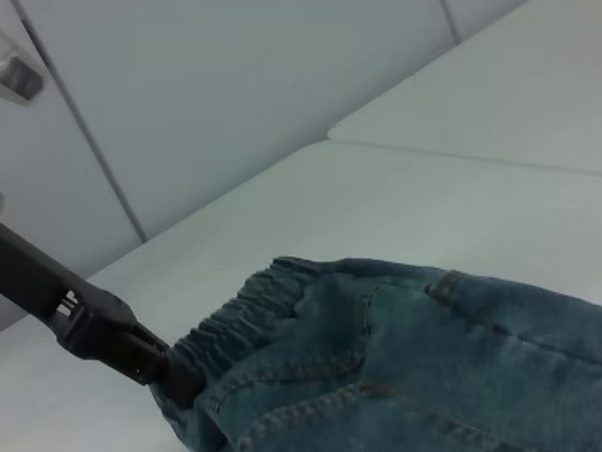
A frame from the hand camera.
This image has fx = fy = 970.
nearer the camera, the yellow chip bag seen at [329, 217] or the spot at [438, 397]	No yellow chip bag in this image
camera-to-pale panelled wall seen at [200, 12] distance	88.2 centimeters
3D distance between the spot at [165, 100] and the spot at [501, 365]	50.6 centimeters
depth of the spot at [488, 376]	46.4 centimeters
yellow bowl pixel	Can't see any yellow bowl
